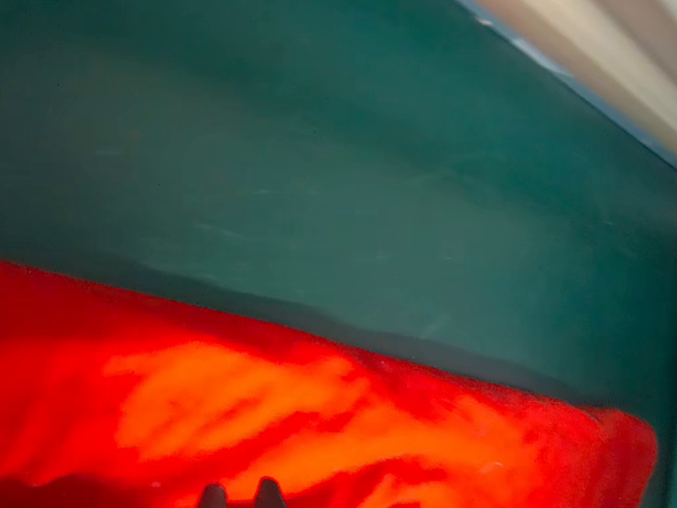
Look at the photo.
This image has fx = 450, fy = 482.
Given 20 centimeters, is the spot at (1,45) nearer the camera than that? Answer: Yes
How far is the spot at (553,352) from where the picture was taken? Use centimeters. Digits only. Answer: 31
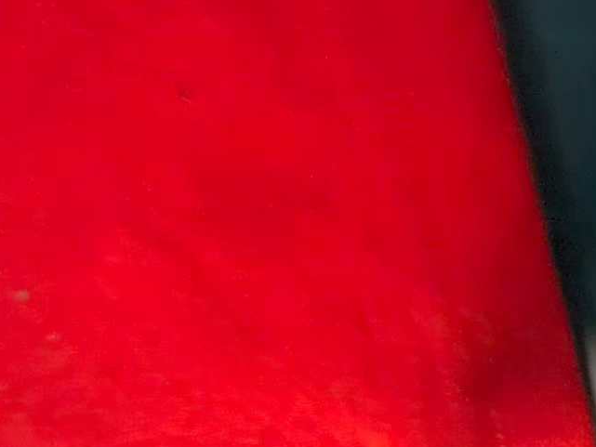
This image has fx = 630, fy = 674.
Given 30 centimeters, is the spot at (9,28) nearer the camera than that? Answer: Yes
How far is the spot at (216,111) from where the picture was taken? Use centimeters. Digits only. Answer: 10
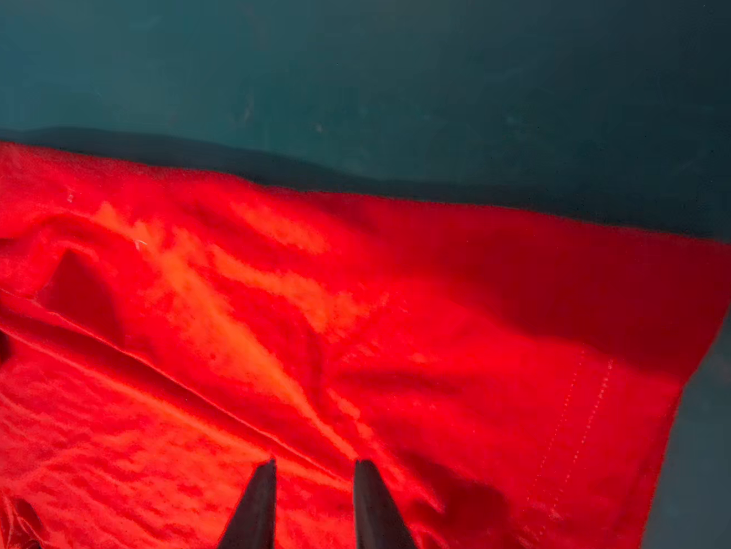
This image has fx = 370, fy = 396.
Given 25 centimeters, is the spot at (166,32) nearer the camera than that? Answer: Yes
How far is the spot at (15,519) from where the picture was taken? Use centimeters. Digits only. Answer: 28
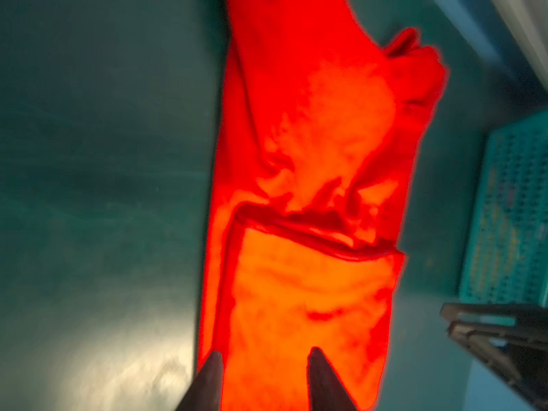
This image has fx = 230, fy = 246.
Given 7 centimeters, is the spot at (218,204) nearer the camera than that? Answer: No
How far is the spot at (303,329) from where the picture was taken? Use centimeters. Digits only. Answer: 20
